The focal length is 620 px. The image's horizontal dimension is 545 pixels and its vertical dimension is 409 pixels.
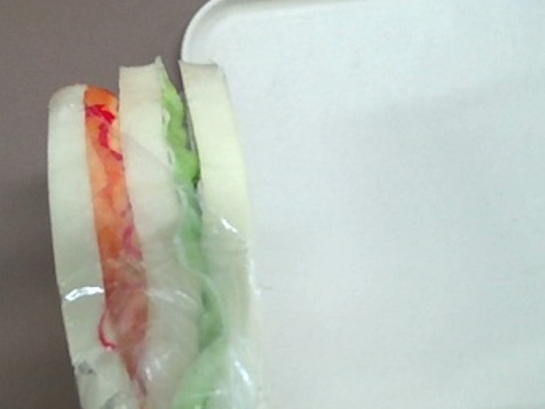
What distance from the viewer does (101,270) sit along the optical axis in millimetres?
131

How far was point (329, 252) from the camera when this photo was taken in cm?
34.8

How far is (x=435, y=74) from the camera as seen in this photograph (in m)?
0.343

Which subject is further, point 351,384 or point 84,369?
point 351,384

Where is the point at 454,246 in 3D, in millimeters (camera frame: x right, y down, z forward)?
(101, 24, 353)

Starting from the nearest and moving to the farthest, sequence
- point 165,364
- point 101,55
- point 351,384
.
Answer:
point 165,364, point 101,55, point 351,384

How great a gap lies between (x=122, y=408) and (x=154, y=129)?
6.6 cm

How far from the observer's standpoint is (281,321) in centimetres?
34.9

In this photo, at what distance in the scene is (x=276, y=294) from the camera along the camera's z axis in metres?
0.347

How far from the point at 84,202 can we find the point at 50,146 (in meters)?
0.020

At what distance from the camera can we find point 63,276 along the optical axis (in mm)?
132

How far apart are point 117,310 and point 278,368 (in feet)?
0.785

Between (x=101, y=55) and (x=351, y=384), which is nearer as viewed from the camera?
(x=101, y=55)

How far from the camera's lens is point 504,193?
0.353 m

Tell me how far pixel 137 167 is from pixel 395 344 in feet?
0.825

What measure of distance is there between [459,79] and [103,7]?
0.194 metres

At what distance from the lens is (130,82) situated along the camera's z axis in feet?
0.526

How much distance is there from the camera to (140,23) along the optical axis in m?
0.331

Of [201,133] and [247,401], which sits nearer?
[247,401]

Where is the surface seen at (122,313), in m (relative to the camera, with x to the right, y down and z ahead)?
(-0.031, 0.023, 0.126)

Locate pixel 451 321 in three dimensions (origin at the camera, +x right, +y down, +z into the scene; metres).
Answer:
(0.101, 0.067, 0.357)

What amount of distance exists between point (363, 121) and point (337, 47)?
41mm

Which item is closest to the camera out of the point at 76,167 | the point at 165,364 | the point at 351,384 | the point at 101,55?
the point at 165,364
